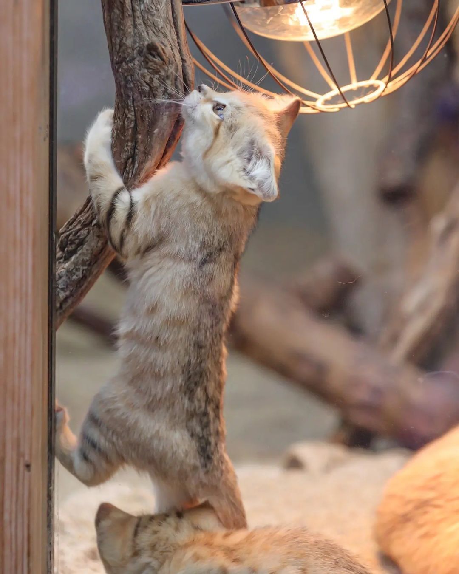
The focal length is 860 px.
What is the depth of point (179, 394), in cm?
61.2
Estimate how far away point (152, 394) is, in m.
0.610
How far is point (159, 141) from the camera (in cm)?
63.2
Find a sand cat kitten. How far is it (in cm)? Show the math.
Position in the image: (179, 299)
Opposite edges: (159, 510), (214, 93)
Apparent size = sqrt((214 - 159)^2 + (510 - 93)^2) = 421 px
Physical size: about 30.0 cm
Depth = focal length * physical size / apparent size = 860 * 30.0 / 421 = 61.3 cm
